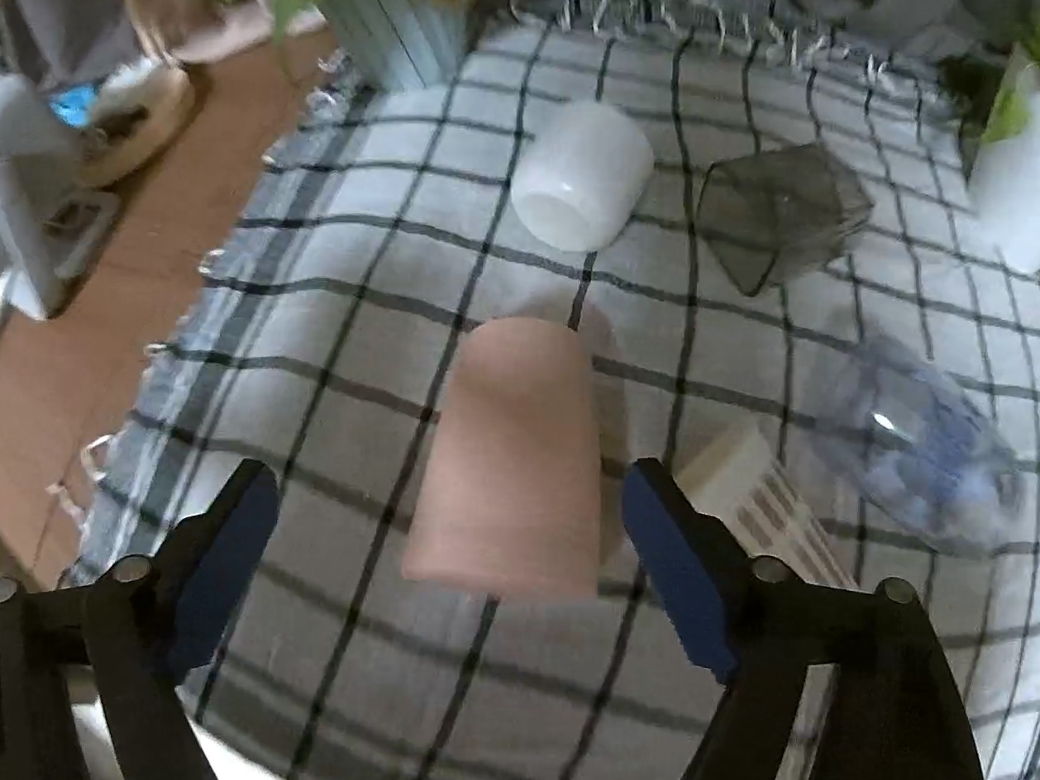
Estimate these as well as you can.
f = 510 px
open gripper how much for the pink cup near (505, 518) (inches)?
For the pink cup near (505, 518), the width is 2.5in.
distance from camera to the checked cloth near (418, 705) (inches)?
The range from the camera to the checked cloth near (418, 705) is 7.1in.
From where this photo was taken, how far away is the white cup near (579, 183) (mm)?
In camera coordinates, the white cup near (579, 183) has a depth of 239mm.
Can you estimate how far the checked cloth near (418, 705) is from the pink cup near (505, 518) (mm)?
Going straight from the pink cup near (505, 518) to the checked cloth near (418, 705) covers 112mm.
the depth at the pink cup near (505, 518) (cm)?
The pink cup near (505, 518) sits 16.0cm from the camera.
